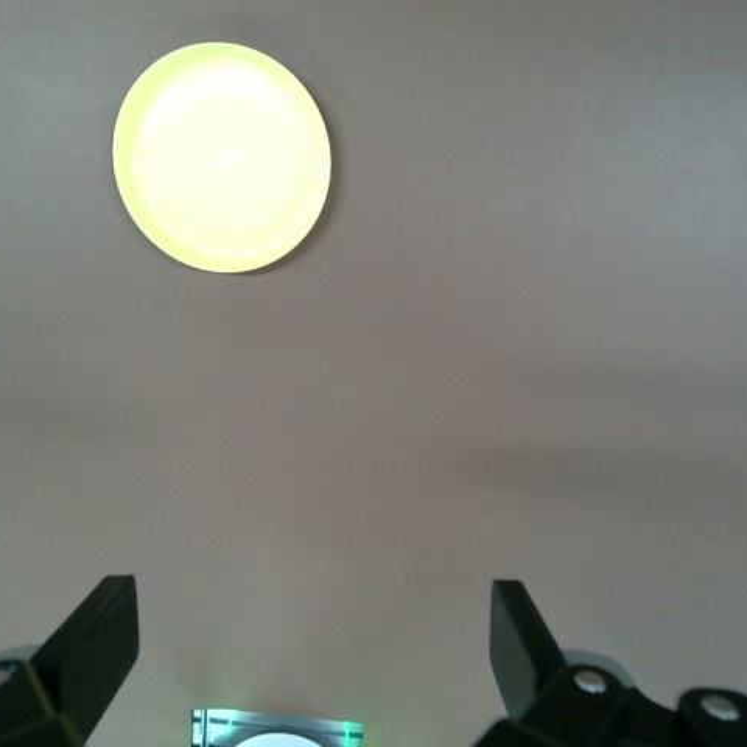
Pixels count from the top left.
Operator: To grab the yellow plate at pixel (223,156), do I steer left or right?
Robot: Left, no doubt.
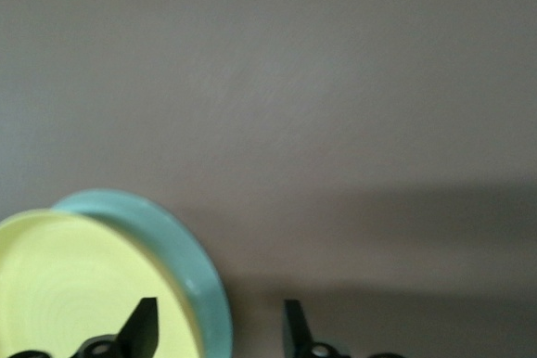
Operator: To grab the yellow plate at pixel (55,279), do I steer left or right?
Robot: Left, no doubt.
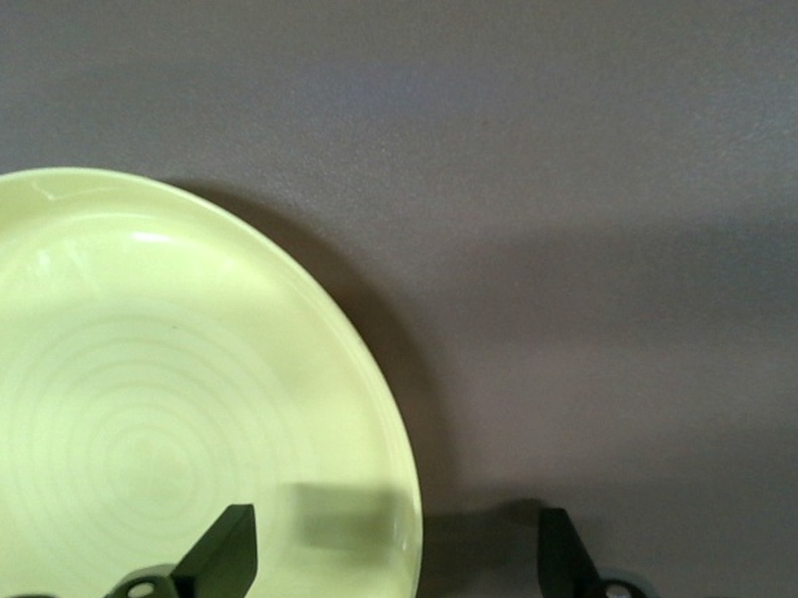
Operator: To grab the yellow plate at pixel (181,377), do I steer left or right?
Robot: Left, no doubt.
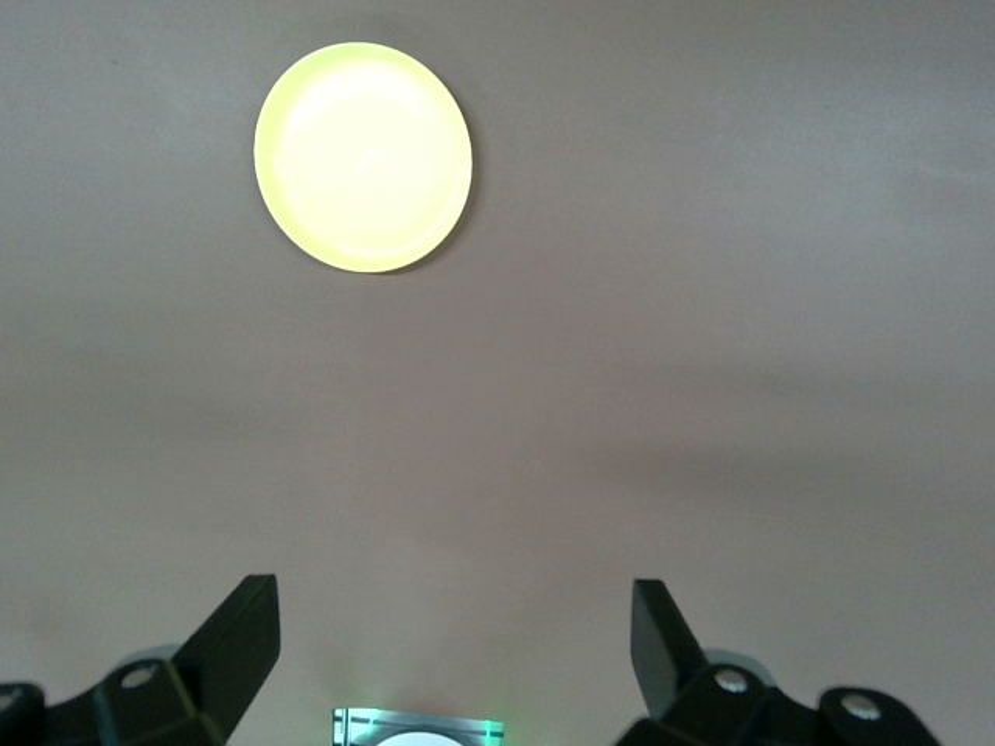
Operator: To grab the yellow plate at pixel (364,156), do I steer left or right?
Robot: Left, no doubt.
